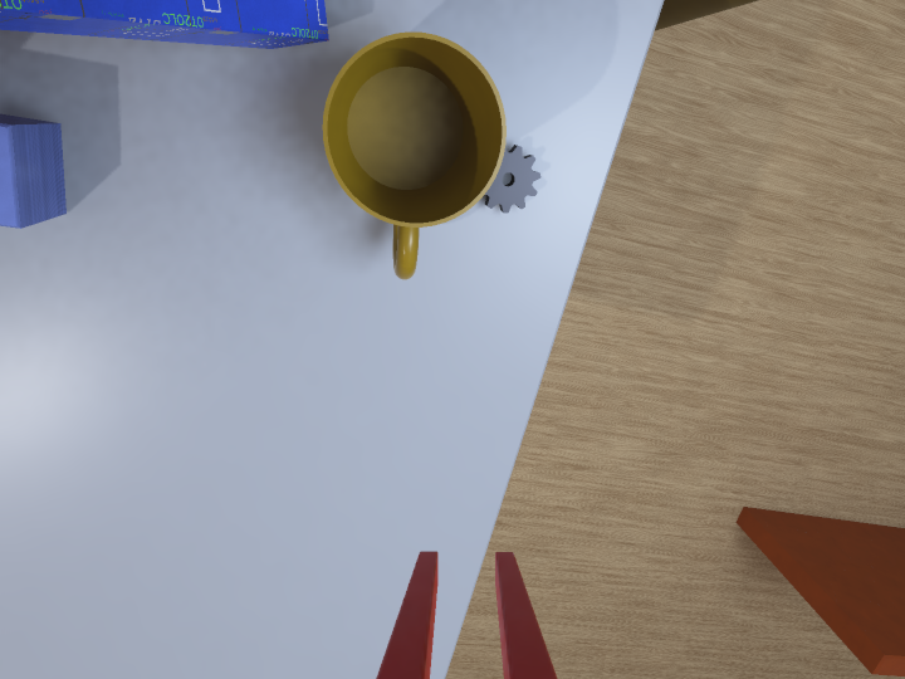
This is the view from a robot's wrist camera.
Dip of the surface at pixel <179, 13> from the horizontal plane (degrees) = 51
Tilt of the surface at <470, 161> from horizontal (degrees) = 85
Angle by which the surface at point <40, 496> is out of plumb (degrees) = 90
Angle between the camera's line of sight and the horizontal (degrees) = 67
